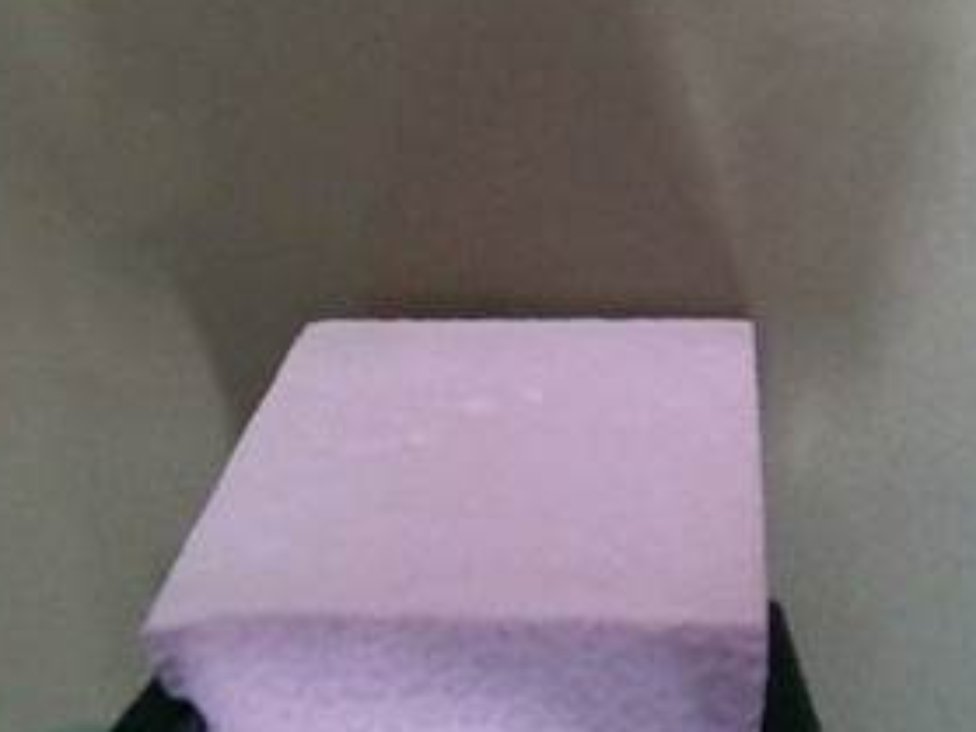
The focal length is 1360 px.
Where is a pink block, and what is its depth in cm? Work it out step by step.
Pixel: (456, 618)
Opposite edges: (162, 672), (764, 672)
Span in the image = 764 - 162 = 602 px
Physical span: about 5.4 cm
Depth = focal length * physical span / span in the image = 1360 * 5.4 / 602 = 12.2 cm
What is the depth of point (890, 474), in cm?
17.6
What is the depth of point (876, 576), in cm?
18.1
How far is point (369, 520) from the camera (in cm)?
13.2
